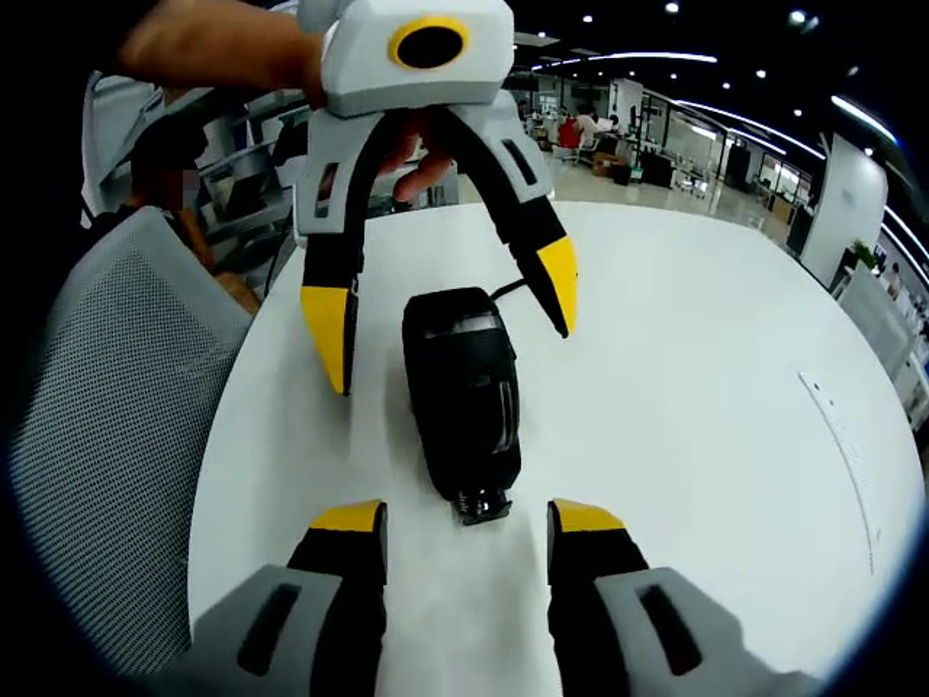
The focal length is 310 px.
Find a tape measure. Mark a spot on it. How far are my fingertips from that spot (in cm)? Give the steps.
Where the fingertips would meet: at (476, 498), depth ≈ 12.5 cm
Tape measure: at (462, 394), depth ≈ 11.1 cm
Ahead = object depth - fingertip depth = 11.1 - 12.5 = -1.4 cm
Right of the fingertips ≈ -0.6 cm
Down from the fingertips ≈ -4.9 cm
Total distance = sqrt(ahead^2 + right^2 + down^2) = sqrt((-1.4)^2 + (-0.6)^2 + (-4.9)^2) = 5.1 cm
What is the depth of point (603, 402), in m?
0.185
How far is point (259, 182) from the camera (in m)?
0.757
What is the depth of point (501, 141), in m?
0.115
